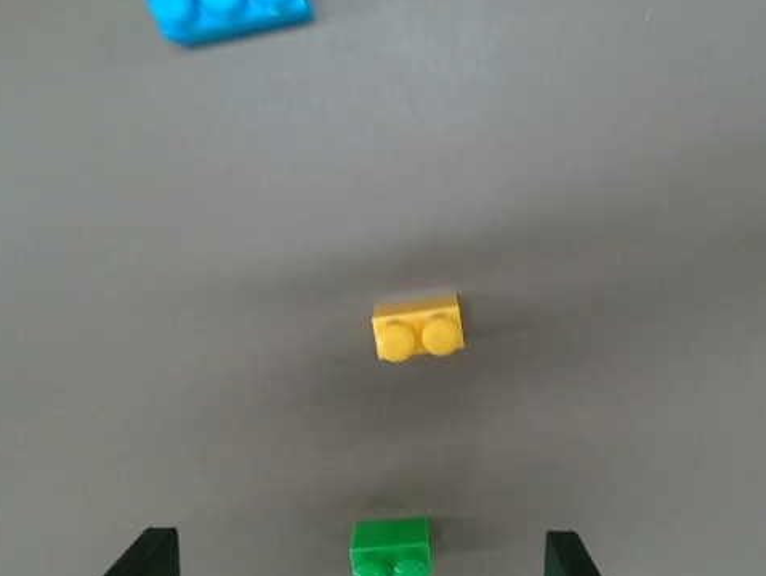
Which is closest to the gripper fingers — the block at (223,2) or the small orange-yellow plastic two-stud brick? small orange-yellow plastic two-stud brick
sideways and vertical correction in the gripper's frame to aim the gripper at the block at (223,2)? 10.0 cm left, then 23.1 cm up
